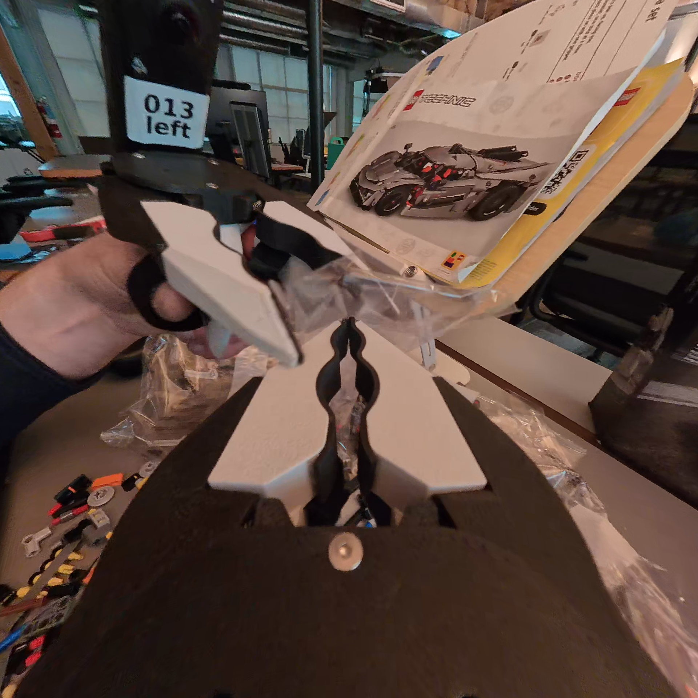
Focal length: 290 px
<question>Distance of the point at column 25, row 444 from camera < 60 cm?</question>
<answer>Yes</answer>
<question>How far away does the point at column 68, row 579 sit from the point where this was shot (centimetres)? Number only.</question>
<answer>21.4</answer>
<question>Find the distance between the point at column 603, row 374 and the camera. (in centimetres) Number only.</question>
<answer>43.1</answer>
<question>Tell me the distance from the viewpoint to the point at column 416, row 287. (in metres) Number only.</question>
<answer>0.147</answer>
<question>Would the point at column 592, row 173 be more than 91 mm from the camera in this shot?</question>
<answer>Yes</answer>
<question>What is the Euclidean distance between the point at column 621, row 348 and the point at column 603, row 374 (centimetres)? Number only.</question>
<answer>83.3</answer>
